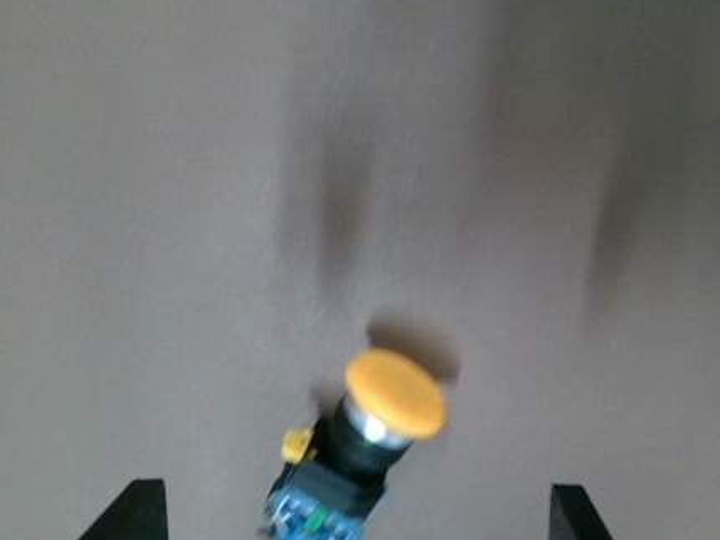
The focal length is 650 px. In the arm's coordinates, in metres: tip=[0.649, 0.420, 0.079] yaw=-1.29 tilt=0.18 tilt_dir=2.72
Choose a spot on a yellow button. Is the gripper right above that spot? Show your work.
Yellow button: pixel (392, 389)
Where the gripper would land: (389, 408)
Error right in the image ≈ 0.001 m
Error up in the image ≈ 0.003 m
Image right, in the arm's axes = (cos(yaw), sin(yaw)) = (cos(-1.29), sin(-1.29)) = (0.277, -0.961)
Image up, in the arm's axes = (-sin(yaw), cos(yaw)) = (0.961, 0.277)
Move = error right · image right + error up · image up = 0.001 · (0.277, -0.961) + 0.003 · (0.961, 0.277) = (0.003, 0.000) m
New position = tip + move = (0.649, 0.420) + (0.003, 0.000) = (0.652, 0.420) m
Length of the move = √(0.003² + 0.000²) = 0.003 m
Lined up (within 0.02 m)? 0.003 < 0.02, so yes
